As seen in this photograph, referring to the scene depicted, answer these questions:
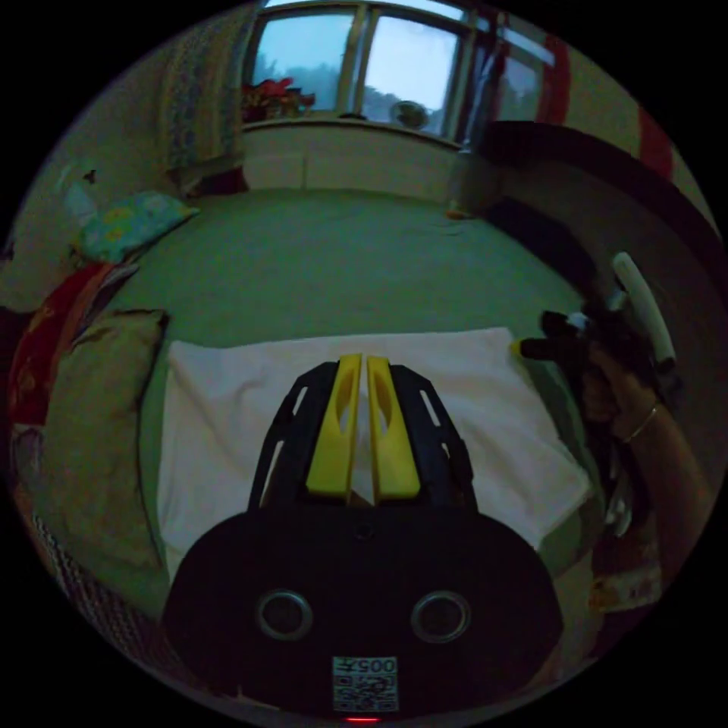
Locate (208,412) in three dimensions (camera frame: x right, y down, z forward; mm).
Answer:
(-202, 52, 222)

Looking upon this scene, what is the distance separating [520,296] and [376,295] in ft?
1.601

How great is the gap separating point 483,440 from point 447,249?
0.690 metres

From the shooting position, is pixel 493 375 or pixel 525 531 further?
pixel 493 375

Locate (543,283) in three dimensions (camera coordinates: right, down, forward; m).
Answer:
(0.753, -0.377, 0.682)

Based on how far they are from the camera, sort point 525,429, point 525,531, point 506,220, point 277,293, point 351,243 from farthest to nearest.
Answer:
point 506,220, point 351,243, point 277,293, point 525,429, point 525,531

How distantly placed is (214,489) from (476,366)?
0.423 metres

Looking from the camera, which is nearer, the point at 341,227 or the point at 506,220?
the point at 341,227

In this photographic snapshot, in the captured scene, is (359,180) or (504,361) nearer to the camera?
(504,361)

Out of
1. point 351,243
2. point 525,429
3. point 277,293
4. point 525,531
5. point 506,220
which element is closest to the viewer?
point 525,531

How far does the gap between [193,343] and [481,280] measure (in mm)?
735

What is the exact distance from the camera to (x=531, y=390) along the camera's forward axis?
0.320 metres

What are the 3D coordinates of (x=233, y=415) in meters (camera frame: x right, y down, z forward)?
(-0.170, 0.055, 0.233)

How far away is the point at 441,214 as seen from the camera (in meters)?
1.055

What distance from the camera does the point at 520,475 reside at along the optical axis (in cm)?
23.8

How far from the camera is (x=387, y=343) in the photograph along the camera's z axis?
0.345m

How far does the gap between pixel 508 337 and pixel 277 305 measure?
47.2cm

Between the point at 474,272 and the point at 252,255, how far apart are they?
667mm

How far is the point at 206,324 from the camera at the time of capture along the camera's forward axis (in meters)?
0.333

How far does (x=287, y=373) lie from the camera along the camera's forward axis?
0.962 feet

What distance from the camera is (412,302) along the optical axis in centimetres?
43.2

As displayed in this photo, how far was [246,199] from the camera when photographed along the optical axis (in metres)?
0.978

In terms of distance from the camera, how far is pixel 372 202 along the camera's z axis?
1001 mm
